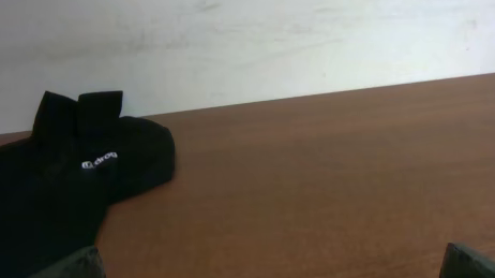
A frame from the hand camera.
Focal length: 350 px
How long is a straight line from the fingertips to the black fabric at pixel (20, 204), in m? -> 0.430
